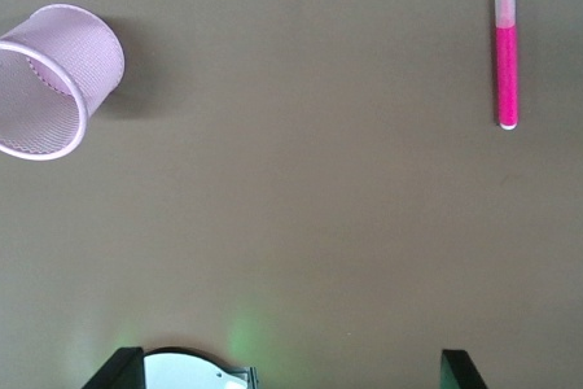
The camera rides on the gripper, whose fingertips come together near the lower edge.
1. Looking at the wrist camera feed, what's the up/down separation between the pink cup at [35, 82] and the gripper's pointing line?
0.131m up
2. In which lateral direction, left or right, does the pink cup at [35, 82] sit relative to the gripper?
left
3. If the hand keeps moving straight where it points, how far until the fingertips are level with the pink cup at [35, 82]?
0.269m
